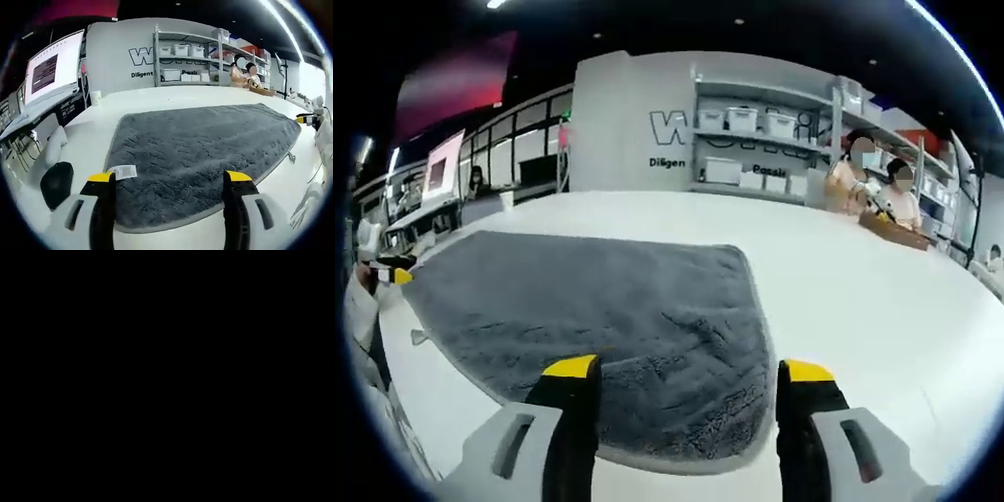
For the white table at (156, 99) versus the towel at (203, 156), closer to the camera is the towel.
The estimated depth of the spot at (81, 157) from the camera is seventeen centimetres.
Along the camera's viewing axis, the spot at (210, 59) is two hundred six centimetres out.
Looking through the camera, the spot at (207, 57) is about two hundred thirty-four centimetres away.
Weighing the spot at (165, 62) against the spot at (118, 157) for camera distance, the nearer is the spot at (118, 157).
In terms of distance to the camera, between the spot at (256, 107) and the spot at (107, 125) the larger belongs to the spot at (256, 107).
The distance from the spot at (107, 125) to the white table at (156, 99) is thirty-two centimetres.
